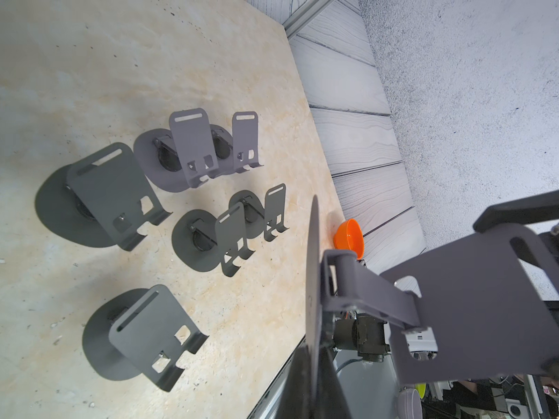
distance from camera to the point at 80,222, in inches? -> 10 in.
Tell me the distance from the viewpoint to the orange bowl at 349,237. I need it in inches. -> 25 in.
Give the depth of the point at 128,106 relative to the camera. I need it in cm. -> 32 cm.
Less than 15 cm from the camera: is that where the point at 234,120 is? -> Nope.
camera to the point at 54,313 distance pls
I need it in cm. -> 23 cm.
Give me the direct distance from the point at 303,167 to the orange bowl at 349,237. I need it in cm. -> 23 cm.
